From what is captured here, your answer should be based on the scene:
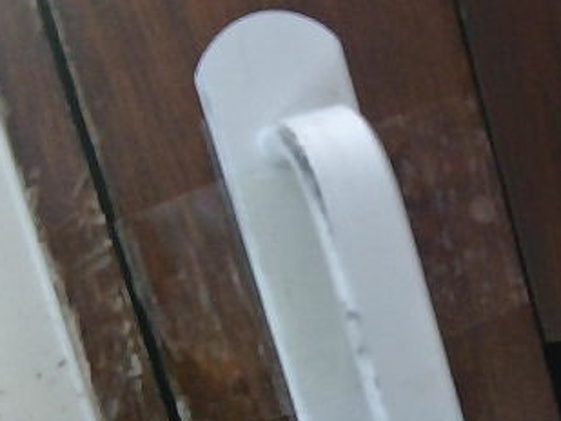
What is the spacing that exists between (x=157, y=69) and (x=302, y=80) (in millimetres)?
28

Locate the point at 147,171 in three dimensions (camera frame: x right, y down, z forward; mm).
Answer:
(-25, -7, 167)

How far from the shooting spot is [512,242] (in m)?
0.181

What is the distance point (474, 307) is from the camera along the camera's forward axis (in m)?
0.179

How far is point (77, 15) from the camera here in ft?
0.545

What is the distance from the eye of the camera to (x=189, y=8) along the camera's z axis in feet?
0.556

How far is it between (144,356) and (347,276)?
49 millimetres

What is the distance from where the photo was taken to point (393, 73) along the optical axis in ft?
0.581

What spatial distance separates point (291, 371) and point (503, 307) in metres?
0.050

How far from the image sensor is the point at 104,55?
16.6cm

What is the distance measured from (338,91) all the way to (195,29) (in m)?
0.030

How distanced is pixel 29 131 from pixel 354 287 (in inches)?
2.72

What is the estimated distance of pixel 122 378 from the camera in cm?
16.3

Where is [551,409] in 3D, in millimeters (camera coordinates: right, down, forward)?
(60, 44, 182)

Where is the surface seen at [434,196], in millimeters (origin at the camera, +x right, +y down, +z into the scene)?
(33, -3, 178)

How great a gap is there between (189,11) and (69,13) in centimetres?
2.2

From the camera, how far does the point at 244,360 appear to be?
0.168m

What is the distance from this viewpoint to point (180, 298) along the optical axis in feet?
0.546

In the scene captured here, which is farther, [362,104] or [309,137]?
[362,104]

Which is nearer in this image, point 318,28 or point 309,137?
point 309,137

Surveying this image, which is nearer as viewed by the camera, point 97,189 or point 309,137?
point 309,137
